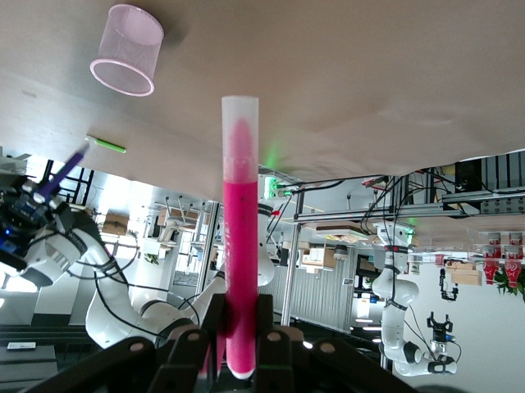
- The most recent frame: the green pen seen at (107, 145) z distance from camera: 1061 mm
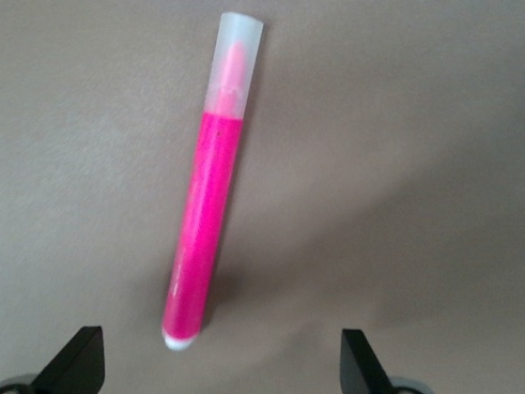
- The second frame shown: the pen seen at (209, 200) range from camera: 157 mm
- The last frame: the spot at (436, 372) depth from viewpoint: 178 mm
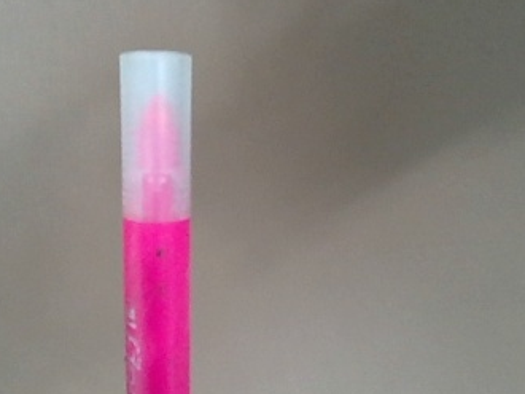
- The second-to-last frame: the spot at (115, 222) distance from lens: 174 mm
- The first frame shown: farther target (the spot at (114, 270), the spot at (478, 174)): the spot at (478, 174)
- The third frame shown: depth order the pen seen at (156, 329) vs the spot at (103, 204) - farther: the spot at (103, 204)
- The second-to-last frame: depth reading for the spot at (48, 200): 174 mm
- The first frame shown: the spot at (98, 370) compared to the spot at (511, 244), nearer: the spot at (98, 370)
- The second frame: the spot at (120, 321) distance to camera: 184 mm
